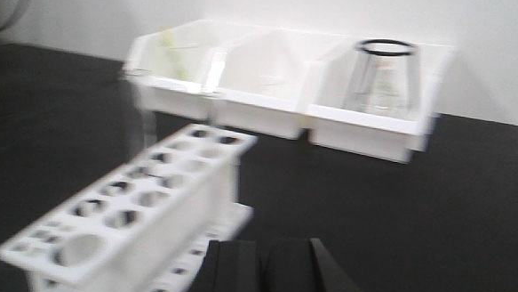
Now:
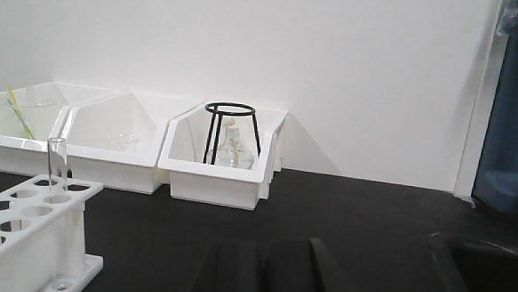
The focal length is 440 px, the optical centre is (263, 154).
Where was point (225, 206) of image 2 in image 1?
[373, 157]
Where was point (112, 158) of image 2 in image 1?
[258, 103]
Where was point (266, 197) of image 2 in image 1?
[420, 149]
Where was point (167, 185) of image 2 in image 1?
[310, 130]
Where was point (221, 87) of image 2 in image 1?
[374, 20]
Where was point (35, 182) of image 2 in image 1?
[191, 134]
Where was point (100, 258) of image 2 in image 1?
[251, 208]
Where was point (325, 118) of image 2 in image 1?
[501, 56]
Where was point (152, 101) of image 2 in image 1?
[297, 38]
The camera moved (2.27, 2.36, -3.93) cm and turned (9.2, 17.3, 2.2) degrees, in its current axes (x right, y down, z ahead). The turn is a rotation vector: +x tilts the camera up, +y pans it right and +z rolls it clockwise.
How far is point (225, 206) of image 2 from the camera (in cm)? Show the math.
In image 1: (373, 157)
Lens distortion: small
Corrected for the turn = (373, 157) rotated by (-9.2, -17.3, -2.2) degrees = (240, 226)
Disparity in y = 226 − 206 = 20 px
Pixels from centre = 226 − 154 = 72 px
Depth = (focal length × move down − pixels from centre × move ahead) / disparity = (440 × 2.36 − 72 × (-3.93)) / 20 = (1038.4 − (-282.96)) / 20 = 1321.36 / 20 = 66.1 cm
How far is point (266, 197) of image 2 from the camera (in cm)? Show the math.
In image 1: (420, 149)
Lens distortion: small
Corrected for the turn = (420, 149) rotated by (-9.2, -17.3, -2.2) degrees = (283, 216)
Disparity in y = 216 − 197 = 19 px
Pixels from centre = 216 − 154 = 62 px
Depth = (focal length × move down − pixels from centre × move ahead) / disparity = (440 × 2.36 − 62 × (-3.93)) / 19 = (1038.4 − (-243.66)) / 19 = 1282.06 / 19 = 67.5 cm
